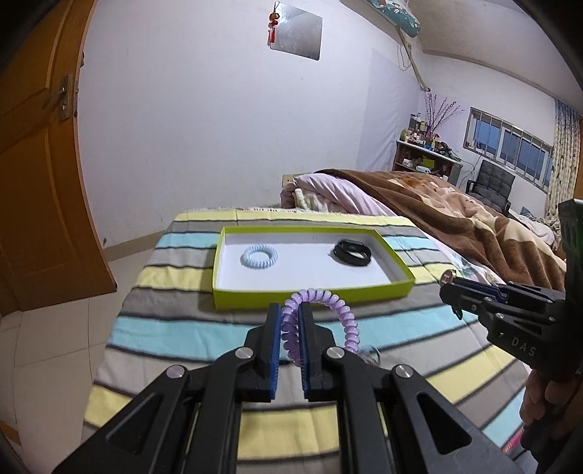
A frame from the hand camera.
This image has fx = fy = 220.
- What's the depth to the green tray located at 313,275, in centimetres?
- 32.5cm
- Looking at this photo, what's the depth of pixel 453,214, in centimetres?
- 77.1cm
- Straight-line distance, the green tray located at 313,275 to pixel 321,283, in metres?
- 0.020m
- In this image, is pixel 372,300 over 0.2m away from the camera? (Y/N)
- Y
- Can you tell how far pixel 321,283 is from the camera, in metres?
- 0.312m
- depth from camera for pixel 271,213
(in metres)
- 0.488m
